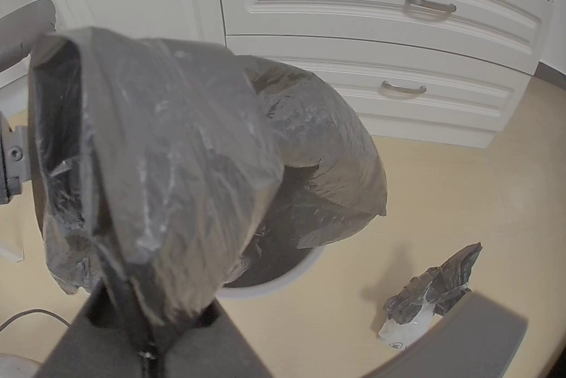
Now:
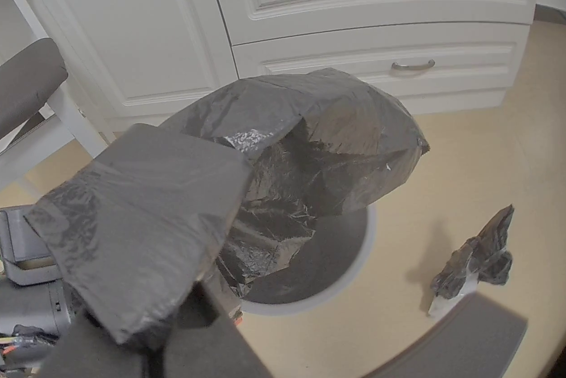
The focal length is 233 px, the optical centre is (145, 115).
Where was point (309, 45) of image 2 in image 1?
[302, 48]
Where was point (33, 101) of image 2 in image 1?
[17, 50]
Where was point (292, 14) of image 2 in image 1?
[289, 13]
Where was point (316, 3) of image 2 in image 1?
[315, 7]
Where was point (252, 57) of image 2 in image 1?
[244, 50]
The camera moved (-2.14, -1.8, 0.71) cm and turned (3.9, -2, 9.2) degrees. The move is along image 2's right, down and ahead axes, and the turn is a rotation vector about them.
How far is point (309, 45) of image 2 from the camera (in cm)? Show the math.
In image 1: (302, 48)
Lens distortion: too large to triangulate
Estimated depth ≈ 39.2 cm
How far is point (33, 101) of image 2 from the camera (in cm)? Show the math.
In image 1: (17, 50)
Lens distortion: too large to triangulate
Estimated depth ≈ 23.1 cm
